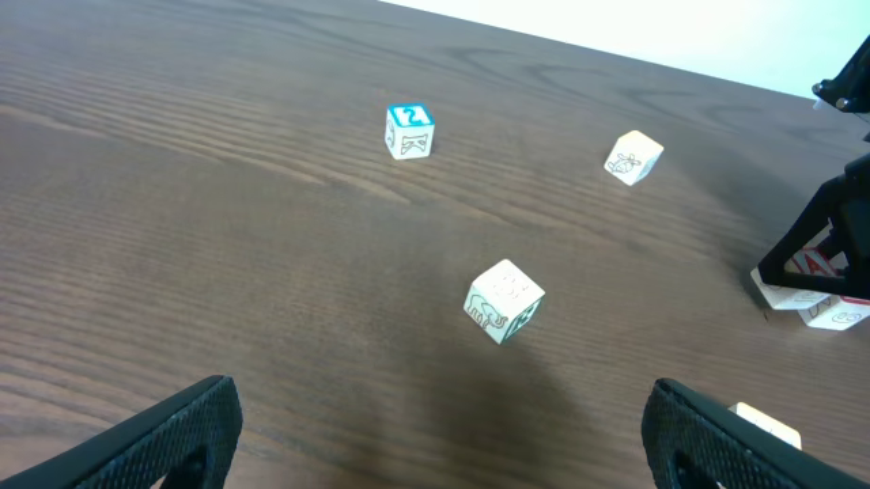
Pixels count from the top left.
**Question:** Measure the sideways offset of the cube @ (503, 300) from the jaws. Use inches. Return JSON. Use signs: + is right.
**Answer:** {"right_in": 1.4}

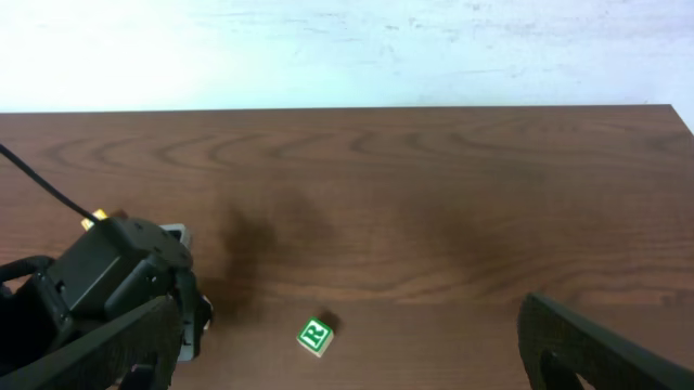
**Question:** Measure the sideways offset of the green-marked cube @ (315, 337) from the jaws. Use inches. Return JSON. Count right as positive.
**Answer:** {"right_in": -1.3}

